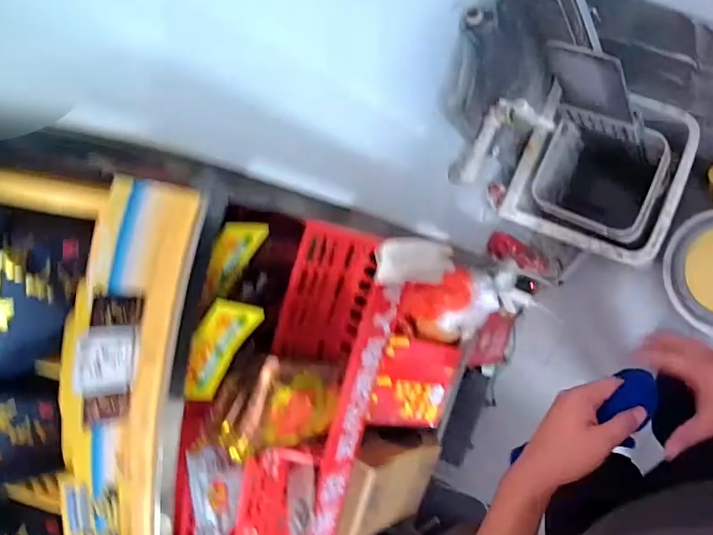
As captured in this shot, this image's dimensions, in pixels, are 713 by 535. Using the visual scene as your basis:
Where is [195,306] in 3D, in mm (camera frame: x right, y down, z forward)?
(-159, 31, 488)

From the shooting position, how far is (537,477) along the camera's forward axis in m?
0.396

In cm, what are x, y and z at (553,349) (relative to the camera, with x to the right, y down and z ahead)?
(54.8, 22.4, 134.3)

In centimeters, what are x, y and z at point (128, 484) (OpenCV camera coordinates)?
(-25.8, 20.8, 47.7)

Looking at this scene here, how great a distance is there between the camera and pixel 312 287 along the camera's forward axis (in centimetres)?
76.8

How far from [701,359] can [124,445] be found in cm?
60.2

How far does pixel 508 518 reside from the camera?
1.287 feet

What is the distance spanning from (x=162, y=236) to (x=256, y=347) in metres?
0.318

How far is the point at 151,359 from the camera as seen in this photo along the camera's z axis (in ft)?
1.563

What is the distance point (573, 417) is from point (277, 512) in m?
0.613

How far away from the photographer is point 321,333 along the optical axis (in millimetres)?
815

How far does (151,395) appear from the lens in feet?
1.589

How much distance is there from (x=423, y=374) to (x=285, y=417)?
0.474 meters

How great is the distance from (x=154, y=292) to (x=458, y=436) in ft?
3.969

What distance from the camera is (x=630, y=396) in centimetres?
41.8

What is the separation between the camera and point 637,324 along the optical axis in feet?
4.160

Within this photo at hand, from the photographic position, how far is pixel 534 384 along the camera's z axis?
4.510ft
